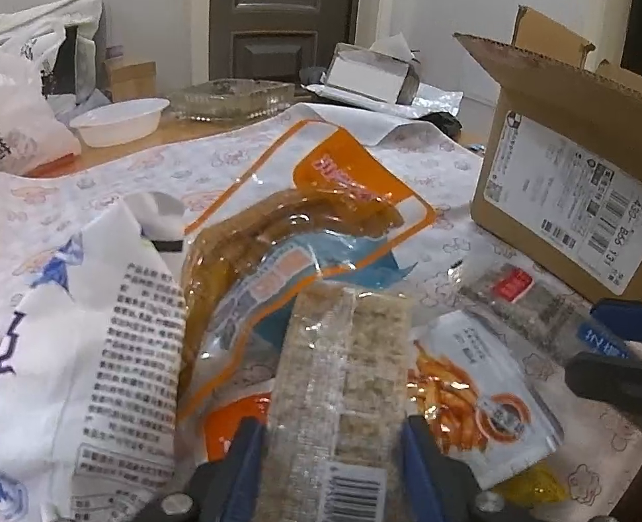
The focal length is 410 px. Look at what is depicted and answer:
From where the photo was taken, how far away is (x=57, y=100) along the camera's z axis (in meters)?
1.135

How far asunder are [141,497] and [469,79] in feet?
6.821

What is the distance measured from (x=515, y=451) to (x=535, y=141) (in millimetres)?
210

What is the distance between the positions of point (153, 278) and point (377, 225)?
8.9 centimetres

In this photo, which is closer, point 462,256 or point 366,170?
point 366,170

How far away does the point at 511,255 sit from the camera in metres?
0.273

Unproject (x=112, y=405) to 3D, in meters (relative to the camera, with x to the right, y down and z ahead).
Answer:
(-0.063, 0.041, 0.104)

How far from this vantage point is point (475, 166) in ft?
1.438

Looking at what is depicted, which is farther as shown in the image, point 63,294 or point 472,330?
point 472,330

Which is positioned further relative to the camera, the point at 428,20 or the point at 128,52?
the point at 428,20

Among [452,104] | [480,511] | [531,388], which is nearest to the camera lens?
[480,511]

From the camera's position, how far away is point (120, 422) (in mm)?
103

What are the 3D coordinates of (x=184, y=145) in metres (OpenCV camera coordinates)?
(-0.153, -0.134, 0.426)

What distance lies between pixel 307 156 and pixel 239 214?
40mm

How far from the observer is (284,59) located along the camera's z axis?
205.4cm

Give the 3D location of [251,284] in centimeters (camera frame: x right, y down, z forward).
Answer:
(-2.8, 0.9, 16.0)

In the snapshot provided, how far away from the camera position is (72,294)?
11.1 cm

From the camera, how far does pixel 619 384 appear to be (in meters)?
0.107

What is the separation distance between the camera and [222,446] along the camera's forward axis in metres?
0.121

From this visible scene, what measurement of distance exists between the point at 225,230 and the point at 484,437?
0.428ft

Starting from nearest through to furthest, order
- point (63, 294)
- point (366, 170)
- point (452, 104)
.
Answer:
point (63, 294) → point (366, 170) → point (452, 104)

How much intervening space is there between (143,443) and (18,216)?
0.306 metres

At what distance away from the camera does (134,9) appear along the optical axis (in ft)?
4.354
